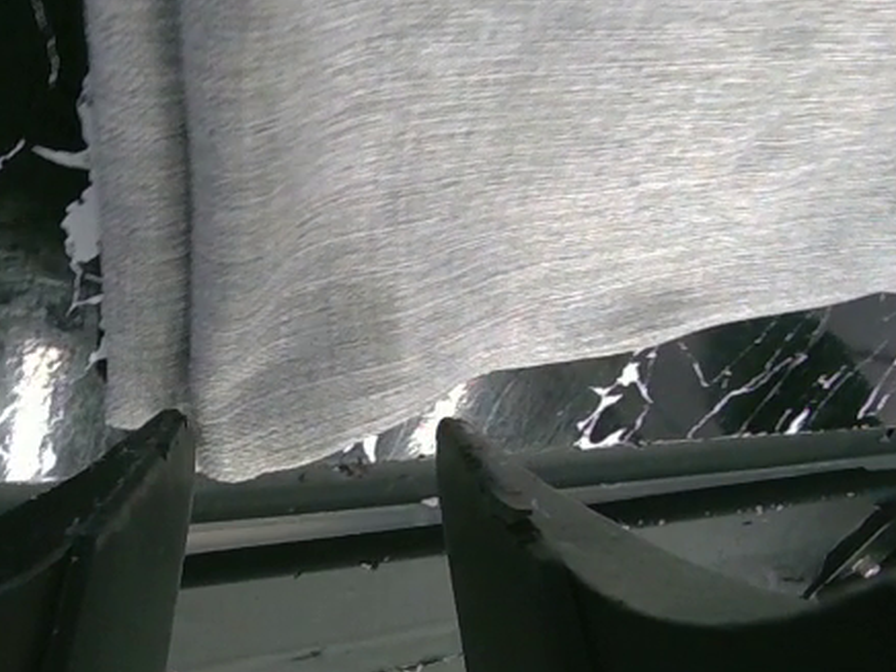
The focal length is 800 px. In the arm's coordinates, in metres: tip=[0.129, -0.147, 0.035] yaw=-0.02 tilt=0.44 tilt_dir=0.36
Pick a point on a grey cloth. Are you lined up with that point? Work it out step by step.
Grey cloth: pixel (535, 93)
Spot straight below the gripper: (290, 379)
Offset right in the picture ≈ 0.055 m
Offset up in the picture ≈ 0.046 m
Picture right, in the arm's axes = (cos(yaw), sin(yaw)) = (cos(-0.02), sin(-0.02)) = (1.000, -0.020)
Picture up, in the arm's axes = (-sin(yaw), cos(yaw)) = (0.020, 1.000)
Move = offset right × picture right + offset up × picture up = 0.055 × (1.000, -0.020) + 0.046 × (0.020, 1.000) = (0.056, 0.045) m
New position = tip + move = (0.129, -0.147) + (0.056, 0.045) = (0.185, -0.102) m
Distance to move = √(0.056² + 0.045²) = 0.072 m
Lined up (within 0.02 m)? 0.072 ≥ 0.02, so no
